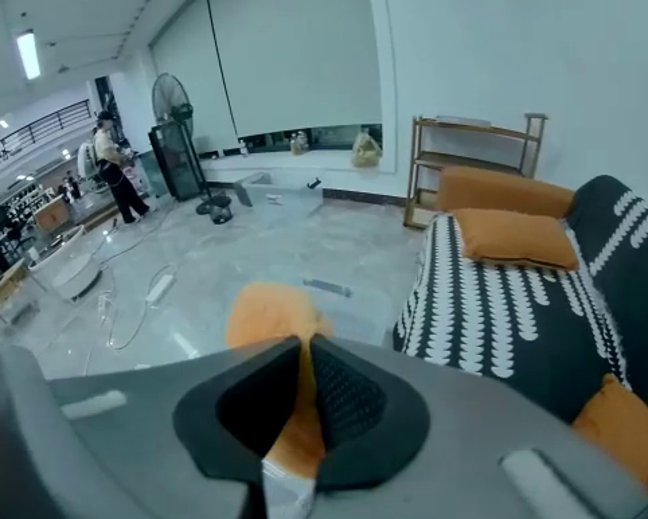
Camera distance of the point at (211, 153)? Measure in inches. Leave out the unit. 96.6
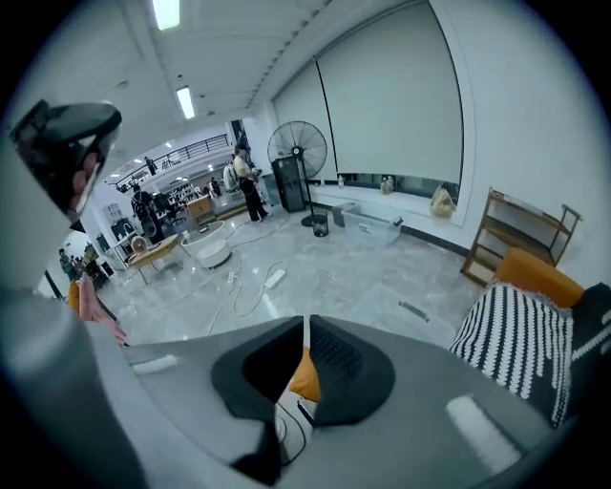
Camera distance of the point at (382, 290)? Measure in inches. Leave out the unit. 38.2
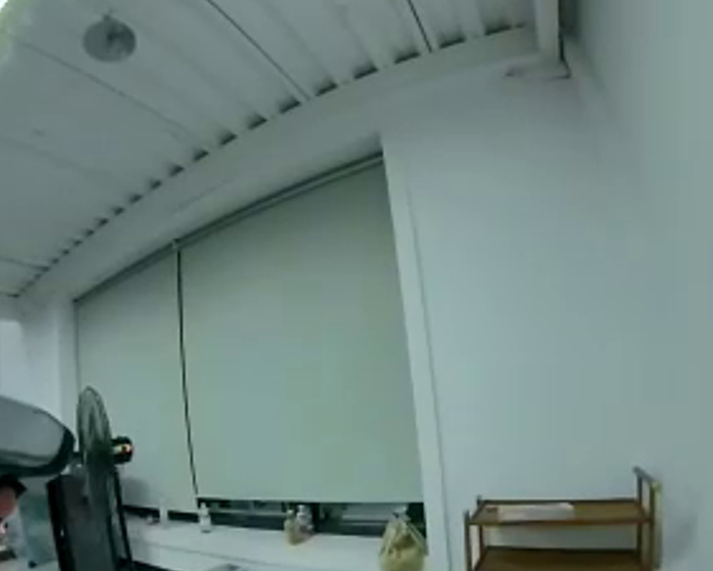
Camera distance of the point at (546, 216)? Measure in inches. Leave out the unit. 64.3
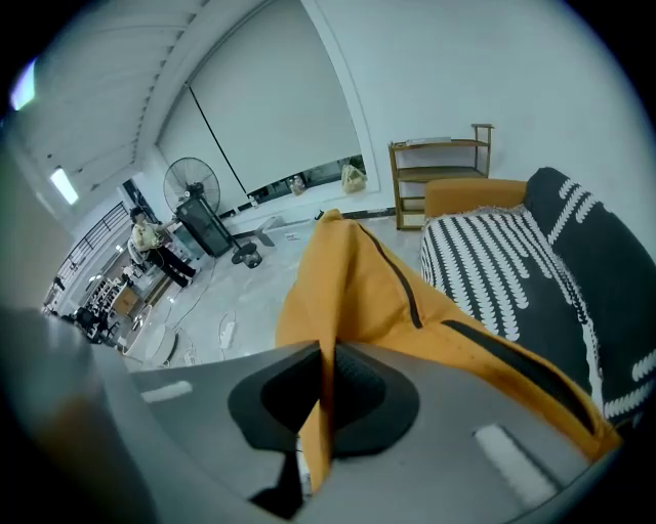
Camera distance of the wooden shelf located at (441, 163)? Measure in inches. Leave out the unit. 32.0
